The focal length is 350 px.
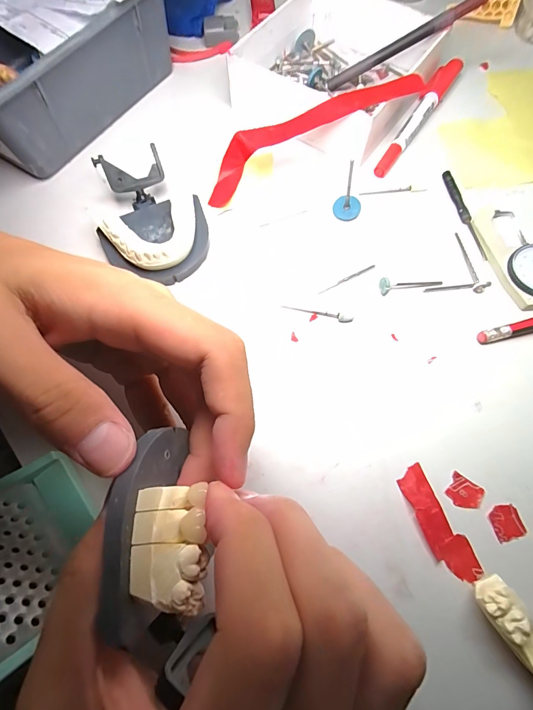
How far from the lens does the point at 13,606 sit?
5.66 inches

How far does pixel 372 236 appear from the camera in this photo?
9.45 inches

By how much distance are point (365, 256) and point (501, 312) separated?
3.61 inches

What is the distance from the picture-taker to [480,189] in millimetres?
252

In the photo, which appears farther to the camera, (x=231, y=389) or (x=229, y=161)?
(x=229, y=161)

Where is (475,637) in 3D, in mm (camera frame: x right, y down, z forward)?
(96, 130, 159)

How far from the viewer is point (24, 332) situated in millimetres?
109

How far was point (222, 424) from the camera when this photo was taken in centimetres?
11.5

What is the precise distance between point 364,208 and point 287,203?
55 mm

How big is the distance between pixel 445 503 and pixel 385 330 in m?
0.10

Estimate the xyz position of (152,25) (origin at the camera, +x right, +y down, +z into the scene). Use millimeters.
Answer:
(-87, -253, 265)

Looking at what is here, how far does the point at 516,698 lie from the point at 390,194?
28.9 cm

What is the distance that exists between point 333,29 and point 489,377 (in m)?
0.33

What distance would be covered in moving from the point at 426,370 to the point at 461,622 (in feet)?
0.41

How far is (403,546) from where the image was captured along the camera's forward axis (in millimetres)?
174

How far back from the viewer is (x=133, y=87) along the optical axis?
0.927 ft

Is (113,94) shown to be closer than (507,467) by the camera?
No

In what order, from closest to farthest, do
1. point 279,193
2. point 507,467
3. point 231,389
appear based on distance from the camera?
point 231,389, point 507,467, point 279,193

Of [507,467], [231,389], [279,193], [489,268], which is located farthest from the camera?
[279,193]

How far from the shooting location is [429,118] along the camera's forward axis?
0.28 m

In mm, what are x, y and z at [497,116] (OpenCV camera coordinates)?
(186, -192, 278)

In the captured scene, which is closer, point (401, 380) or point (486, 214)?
point (401, 380)

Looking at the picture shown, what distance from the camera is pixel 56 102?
235 mm
